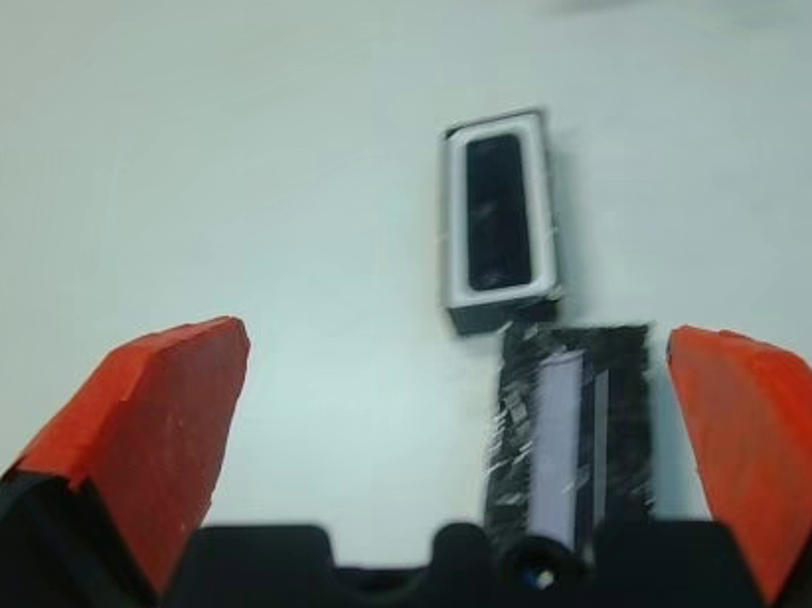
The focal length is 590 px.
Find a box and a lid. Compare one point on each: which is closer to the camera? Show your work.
Box: pixel (453, 224), depth ≈ 24.9 cm
Lid: pixel (566, 433), depth ≈ 20.3 cm
Depths: 20.3 < 24.9
Closer: lid
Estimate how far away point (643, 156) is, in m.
0.274
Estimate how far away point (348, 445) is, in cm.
24.2
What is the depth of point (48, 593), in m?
0.071
